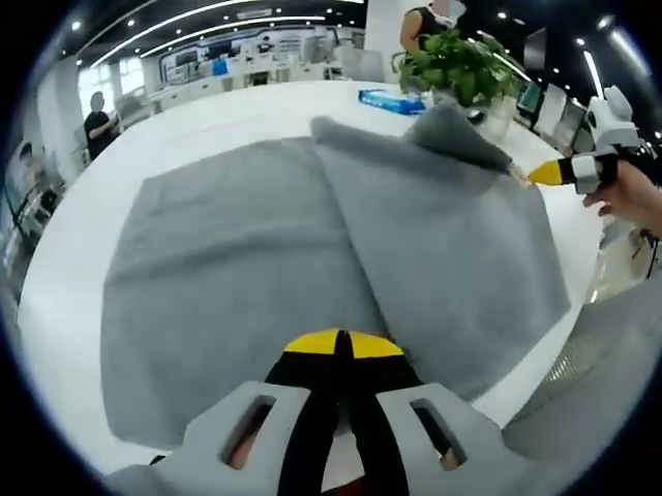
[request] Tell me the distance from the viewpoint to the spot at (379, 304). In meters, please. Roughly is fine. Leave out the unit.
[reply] 0.13
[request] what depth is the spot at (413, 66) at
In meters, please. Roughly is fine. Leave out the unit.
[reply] 0.45
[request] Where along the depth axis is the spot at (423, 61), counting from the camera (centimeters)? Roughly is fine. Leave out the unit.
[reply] 42
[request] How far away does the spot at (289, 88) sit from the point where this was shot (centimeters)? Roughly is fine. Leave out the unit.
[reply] 67
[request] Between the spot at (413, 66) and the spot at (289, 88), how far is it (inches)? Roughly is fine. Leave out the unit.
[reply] 18
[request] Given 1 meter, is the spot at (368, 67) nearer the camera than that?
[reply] no
